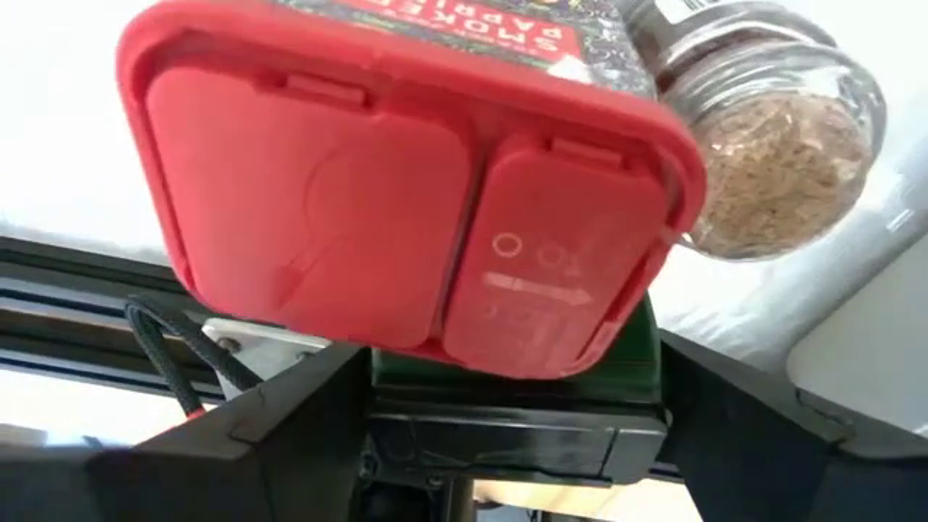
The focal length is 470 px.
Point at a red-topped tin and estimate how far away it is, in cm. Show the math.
Pixel: (427, 200)
Opposite edges: (126, 110), (683, 231)
Apparent span = sqrt((683 - 126)^2 + (231 - 110)^2) = 570 px
True span ≈ 6.0 cm
Distance from the camera = focal length * true span / apparent span = 470 * 6.0 / 570 = 4.9 cm
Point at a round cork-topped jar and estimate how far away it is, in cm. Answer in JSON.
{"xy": [777, 102], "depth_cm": 6.8}
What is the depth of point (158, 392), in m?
0.220
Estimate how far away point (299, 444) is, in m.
0.069
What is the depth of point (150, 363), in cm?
20.9
